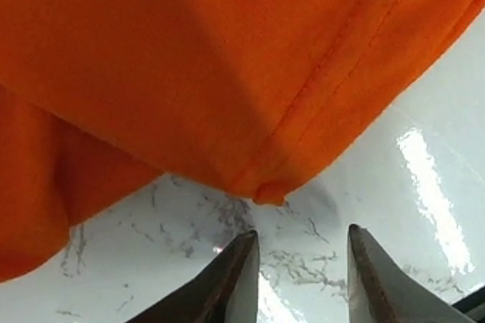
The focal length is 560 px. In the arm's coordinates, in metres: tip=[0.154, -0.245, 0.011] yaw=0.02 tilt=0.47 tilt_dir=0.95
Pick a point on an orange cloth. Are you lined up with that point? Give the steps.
Orange cloth: pixel (85, 16)
Spot straight below the gripper: (293, 232)
Error right in the picture ≈ -0.041 m
Error up in the picture ≈ 0.066 m
Picture right, in the arm's axes = (cos(yaw), sin(yaw)) = (cos(0.02), sin(0.02)) = (1.000, 0.020)
Picture up, in the arm's axes = (-sin(yaw), cos(yaw)) = (-0.020, 1.000)
Move = error right · picture right + error up · picture up = -0.041 · (1.000, 0.020) + 0.066 · (-0.020, 1.000) = (-0.042, 0.065) m
Goal = tip + move = (0.154, -0.245) + (-0.042, 0.065) = (0.112, -0.180) m
Length of the move = √((-0.042)² + 0.065²) = 0.077 m
Lined up (within 0.02 m)? 0.077 ≥ 0.02, so no
